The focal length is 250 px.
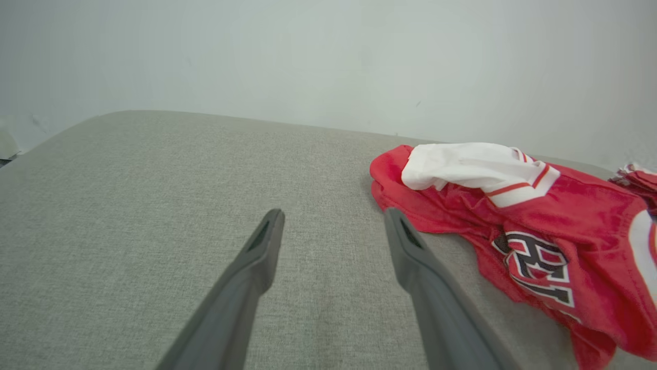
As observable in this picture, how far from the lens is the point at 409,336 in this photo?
0.521 feet

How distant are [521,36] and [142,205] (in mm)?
807

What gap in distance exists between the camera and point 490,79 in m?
0.638

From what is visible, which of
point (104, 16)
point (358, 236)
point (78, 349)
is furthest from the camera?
point (104, 16)

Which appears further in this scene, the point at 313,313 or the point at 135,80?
the point at 135,80

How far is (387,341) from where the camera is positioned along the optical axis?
15.5cm

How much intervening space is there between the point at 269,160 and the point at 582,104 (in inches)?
35.35

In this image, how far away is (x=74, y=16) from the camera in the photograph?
52.5cm

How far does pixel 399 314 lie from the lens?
168mm

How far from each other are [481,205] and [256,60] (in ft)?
1.884

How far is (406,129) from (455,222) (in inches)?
20.99

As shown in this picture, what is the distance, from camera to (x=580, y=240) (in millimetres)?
154

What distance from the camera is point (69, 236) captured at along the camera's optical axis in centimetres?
18.5

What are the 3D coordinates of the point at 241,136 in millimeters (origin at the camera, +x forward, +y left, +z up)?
(349, 117, 57)

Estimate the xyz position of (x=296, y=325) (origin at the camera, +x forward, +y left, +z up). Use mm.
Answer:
(155, 18, -91)

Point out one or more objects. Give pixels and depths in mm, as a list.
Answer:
- garment (539,221): 171 mm

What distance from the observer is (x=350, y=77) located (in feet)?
2.055
